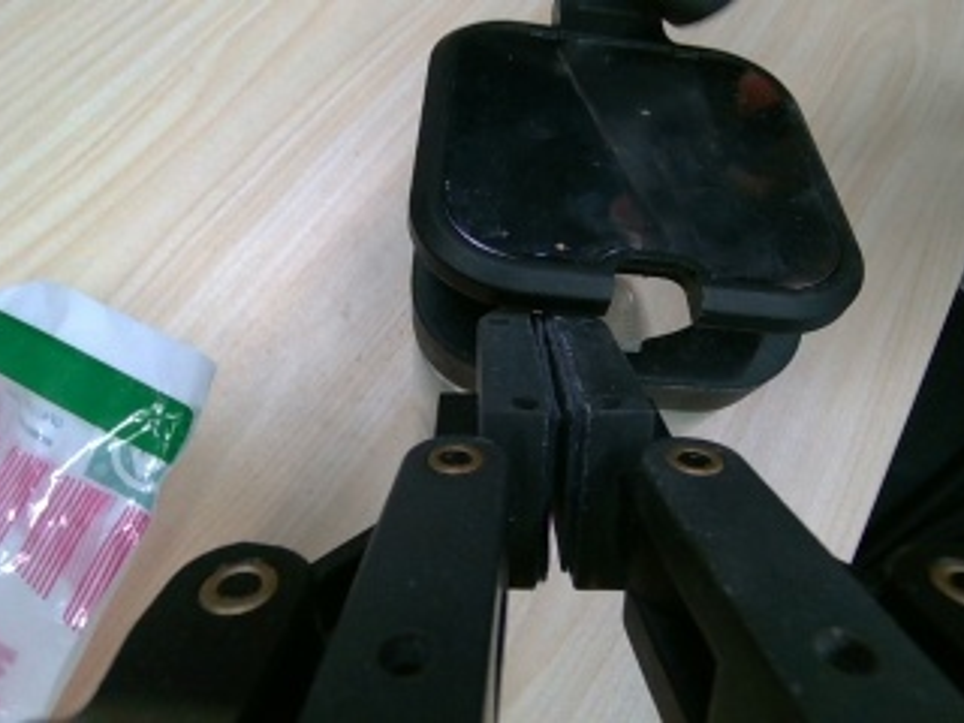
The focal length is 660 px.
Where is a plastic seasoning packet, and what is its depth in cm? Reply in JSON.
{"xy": [31, 399], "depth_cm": 13.3}
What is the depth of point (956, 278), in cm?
23.6
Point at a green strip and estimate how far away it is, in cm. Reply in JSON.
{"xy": [146, 417], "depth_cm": 13.2}
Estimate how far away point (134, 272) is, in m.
0.201
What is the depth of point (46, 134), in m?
0.216
